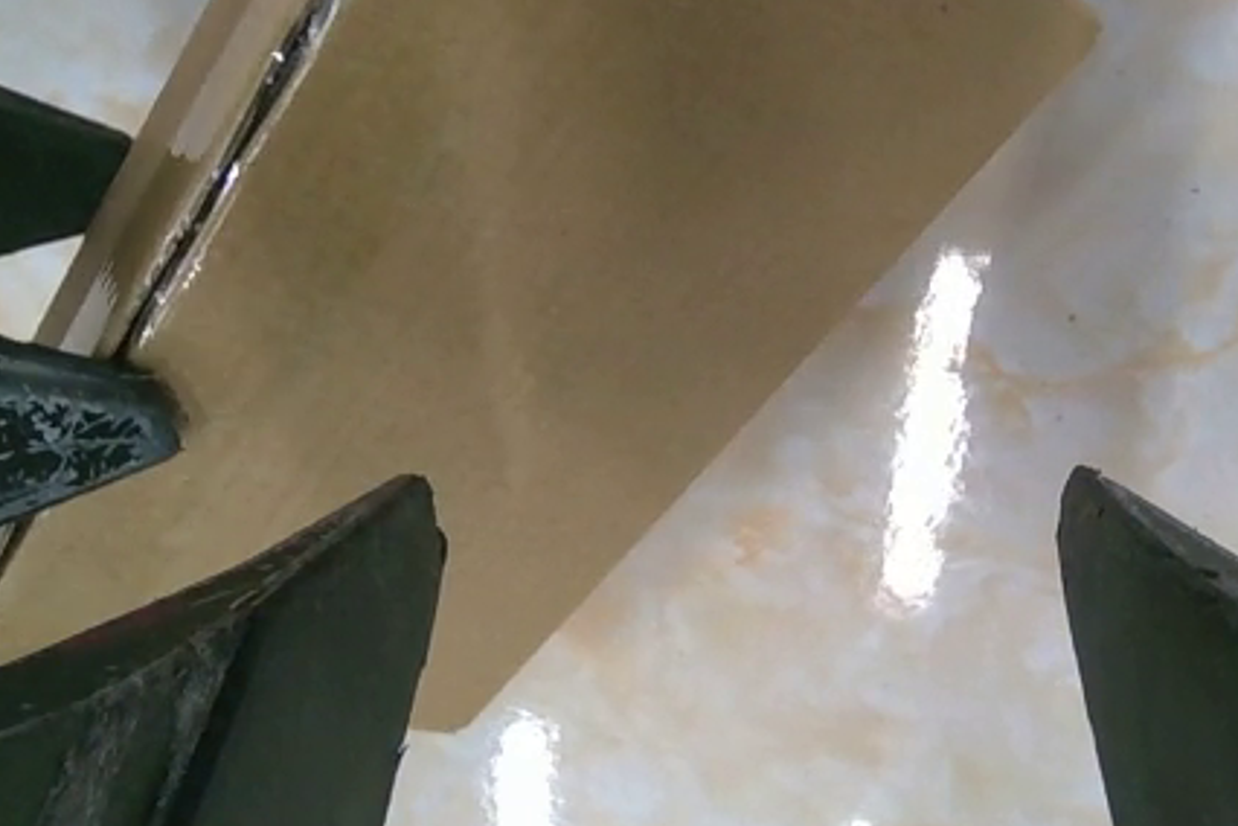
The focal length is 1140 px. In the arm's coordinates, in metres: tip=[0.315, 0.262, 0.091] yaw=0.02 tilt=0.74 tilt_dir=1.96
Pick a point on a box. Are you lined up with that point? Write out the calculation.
Box: pixel (495, 202)
Going straight down, the gripper lands at: (882, 382)
Gap right in the image ≈ -0.034 m
Gap up in the image ≈ 0.039 m
Image right, in the arm's axes = (cos(yaw), sin(yaw)) = (cos(0.02), sin(0.02)) = (1.000, 0.020)
Image up, in the arm's axes = (-sin(yaw), cos(yaw)) = (-0.020, 1.000)
Move = gap right × image right + gap up × image up = -0.034 × (1.000, 0.020) + 0.039 × (-0.020, 1.000) = (-0.035, 0.038) m
Target = tip + move = (0.315, 0.262) + (-0.035, 0.038) = (0.280, 0.300) m
Length of the move = √((-0.035)² + 0.038²) = 0.052 m
Lined up (within 0.02 m)? 0.052 ≥ 0.02, so no
